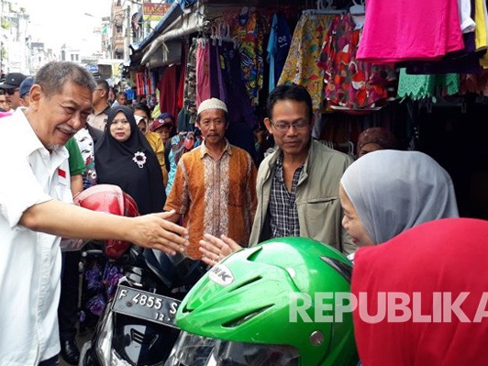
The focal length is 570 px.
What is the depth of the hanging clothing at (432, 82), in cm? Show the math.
Endpoints: (397, 83), (459, 89)
Real span ≈ 37.5 cm
Apparent span = √((459 − 397)² + (89 − 83)²) = 62 px
Depth = focal length × real span / apparent span = 570 × 37.5 / 62 = 344.8 cm
